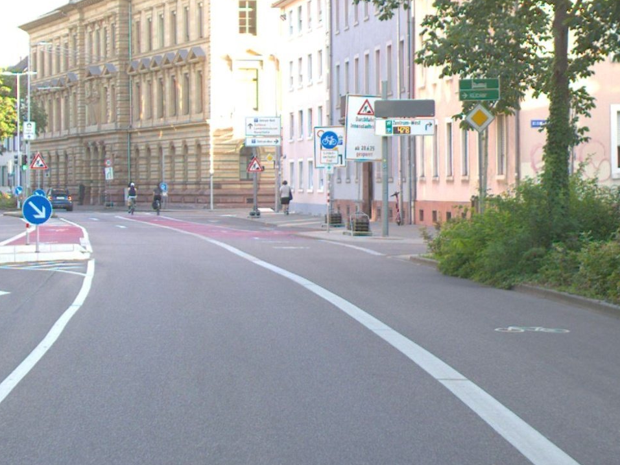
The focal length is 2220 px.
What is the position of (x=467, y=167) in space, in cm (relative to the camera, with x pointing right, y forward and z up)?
(538, 7614, 221)

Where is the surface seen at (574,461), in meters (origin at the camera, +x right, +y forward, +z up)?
(1.47, 12.39, -1.26)

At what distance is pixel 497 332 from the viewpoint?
23737mm

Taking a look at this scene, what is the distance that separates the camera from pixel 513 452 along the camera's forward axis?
12775 mm

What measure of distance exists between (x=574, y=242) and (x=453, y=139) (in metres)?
43.9

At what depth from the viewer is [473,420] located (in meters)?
14.6

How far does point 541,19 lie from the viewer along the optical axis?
122 ft

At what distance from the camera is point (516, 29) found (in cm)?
4446

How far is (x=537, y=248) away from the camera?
34.7 m

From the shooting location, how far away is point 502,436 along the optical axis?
1356cm

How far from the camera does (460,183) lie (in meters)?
77.5

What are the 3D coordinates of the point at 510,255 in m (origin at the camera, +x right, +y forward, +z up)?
(3.18, 35.31, -0.37)

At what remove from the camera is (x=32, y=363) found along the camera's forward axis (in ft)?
61.7

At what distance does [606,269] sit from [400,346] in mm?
9654
